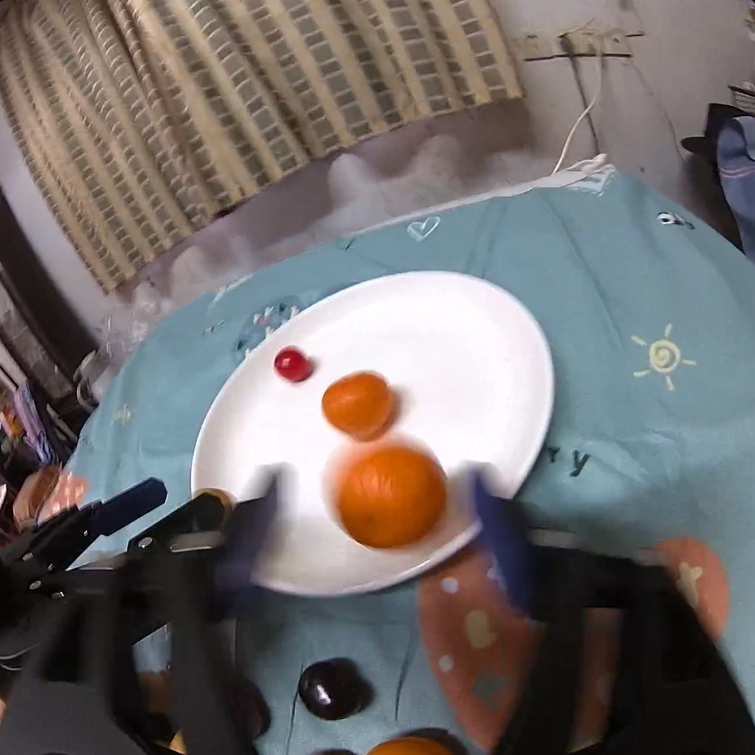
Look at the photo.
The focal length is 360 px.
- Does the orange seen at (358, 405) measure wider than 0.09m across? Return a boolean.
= False
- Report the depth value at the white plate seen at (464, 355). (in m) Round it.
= 0.24
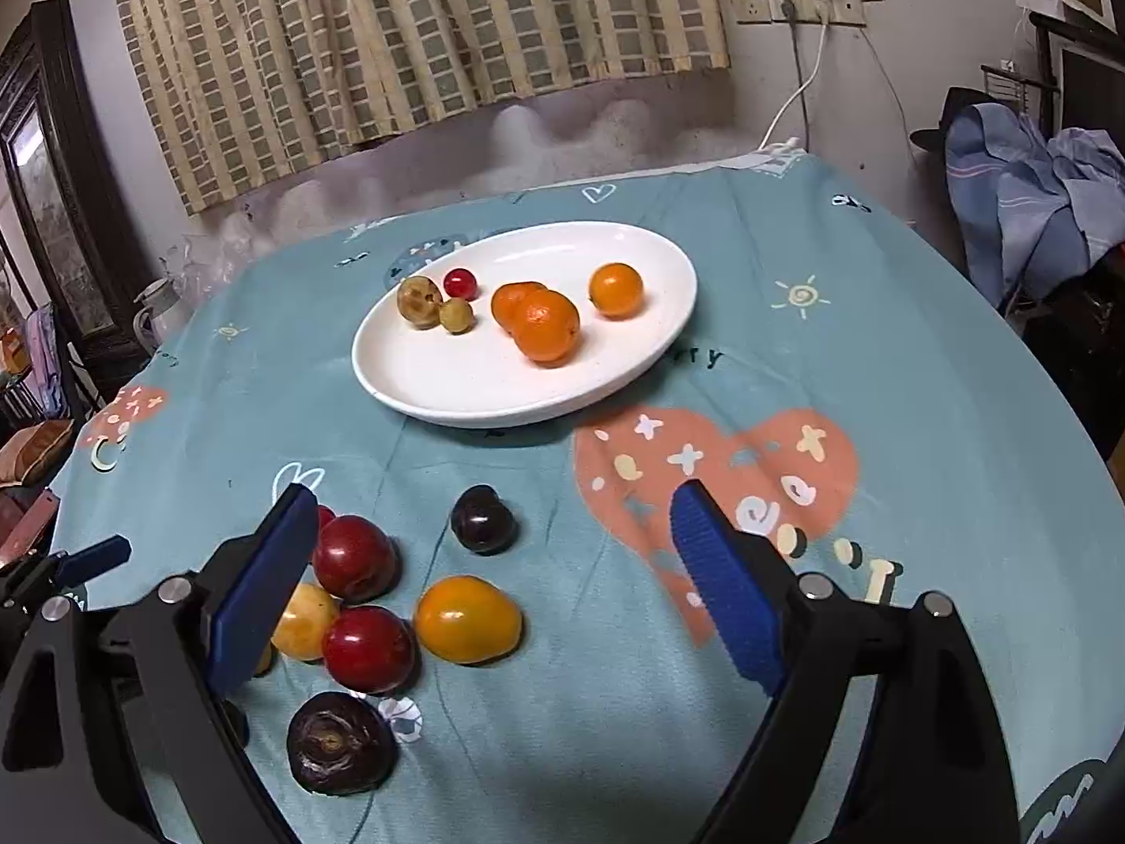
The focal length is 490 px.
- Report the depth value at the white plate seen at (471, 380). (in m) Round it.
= 0.33
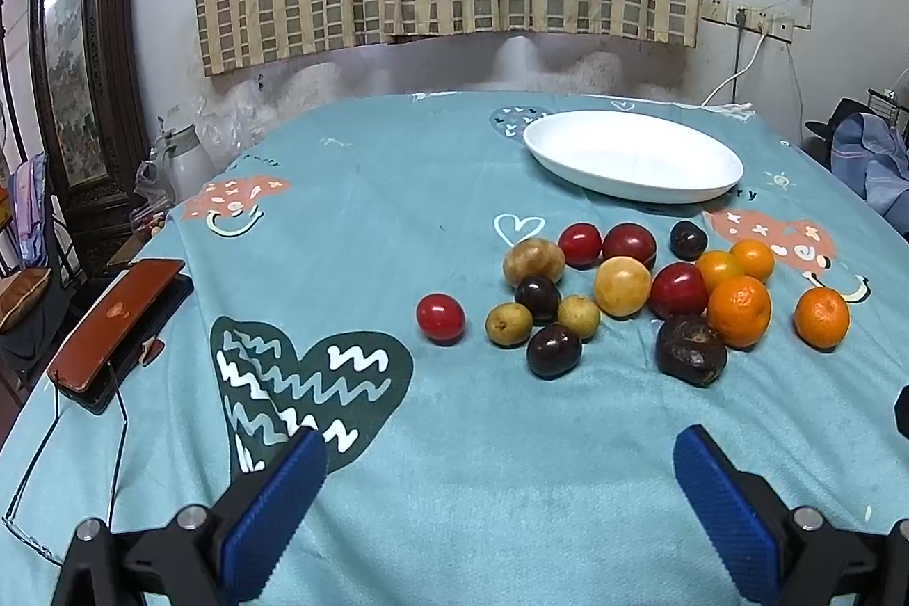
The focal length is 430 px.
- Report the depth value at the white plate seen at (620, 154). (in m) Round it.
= 0.49
